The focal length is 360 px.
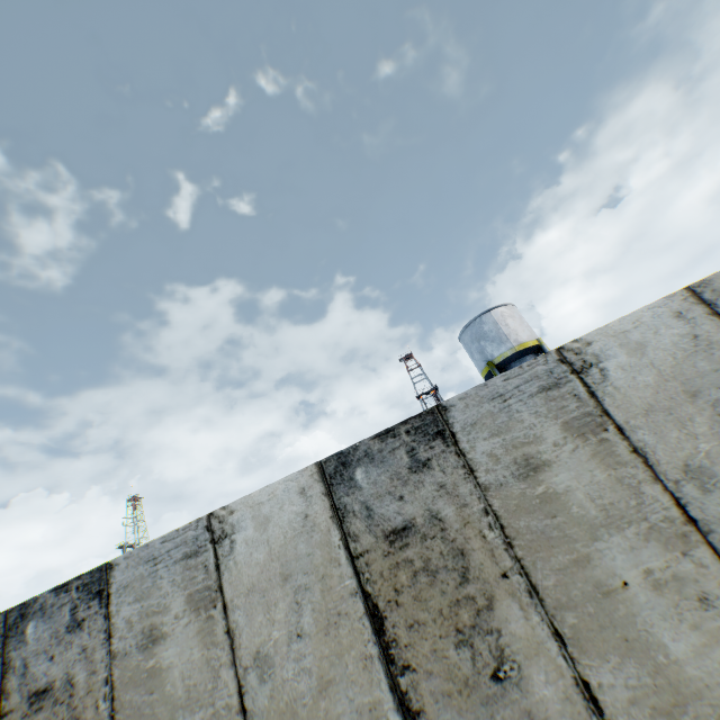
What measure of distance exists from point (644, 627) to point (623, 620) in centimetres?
12

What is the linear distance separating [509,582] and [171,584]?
3020 millimetres

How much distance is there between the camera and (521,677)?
2.50m

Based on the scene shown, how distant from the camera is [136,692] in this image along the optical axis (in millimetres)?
3127

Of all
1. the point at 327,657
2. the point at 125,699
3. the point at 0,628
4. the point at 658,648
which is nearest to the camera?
the point at 658,648

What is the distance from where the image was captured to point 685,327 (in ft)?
10.0

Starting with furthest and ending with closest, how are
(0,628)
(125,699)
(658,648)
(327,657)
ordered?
(0,628), (125,699), (327,657), (658,648)

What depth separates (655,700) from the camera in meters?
2.29

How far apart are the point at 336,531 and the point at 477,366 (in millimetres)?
21193

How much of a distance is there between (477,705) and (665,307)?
3484 millimetres

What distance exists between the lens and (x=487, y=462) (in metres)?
3.07

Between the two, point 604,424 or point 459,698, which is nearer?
point 459,698

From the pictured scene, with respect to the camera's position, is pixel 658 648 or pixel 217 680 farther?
pixel 217 680

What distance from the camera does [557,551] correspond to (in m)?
2.71

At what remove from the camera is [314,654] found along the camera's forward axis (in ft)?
9.45

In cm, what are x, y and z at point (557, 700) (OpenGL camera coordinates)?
(132, -228, -241)

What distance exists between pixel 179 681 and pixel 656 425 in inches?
176

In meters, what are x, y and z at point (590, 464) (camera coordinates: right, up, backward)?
(1.83, -0.83, -2.87)

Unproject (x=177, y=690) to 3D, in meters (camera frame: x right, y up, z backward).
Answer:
(-1.55, -2.79, -3.05)

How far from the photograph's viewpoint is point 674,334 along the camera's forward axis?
10.0 feet

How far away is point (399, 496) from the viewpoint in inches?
124

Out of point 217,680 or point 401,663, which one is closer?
point 401,663

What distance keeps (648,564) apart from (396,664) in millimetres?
1967
